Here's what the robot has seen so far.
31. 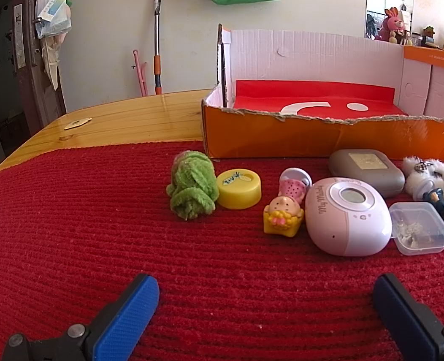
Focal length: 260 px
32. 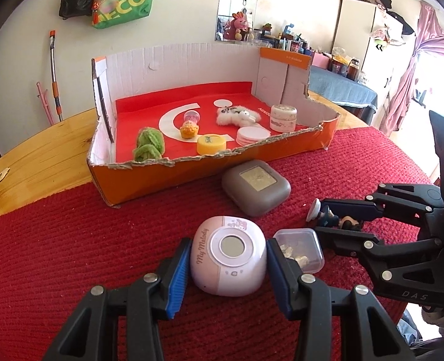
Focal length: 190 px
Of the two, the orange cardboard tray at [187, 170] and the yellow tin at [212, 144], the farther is the yellow tin.
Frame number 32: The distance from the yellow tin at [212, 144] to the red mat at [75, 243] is 153 mm.
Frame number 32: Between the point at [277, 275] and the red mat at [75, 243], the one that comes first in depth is the point at [277, 275].
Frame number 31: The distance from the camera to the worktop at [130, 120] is 371 mm.
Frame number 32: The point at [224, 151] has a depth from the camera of 137 mm.
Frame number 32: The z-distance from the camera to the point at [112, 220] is 132 mm.
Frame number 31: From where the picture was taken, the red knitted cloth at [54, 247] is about 143 mm away.
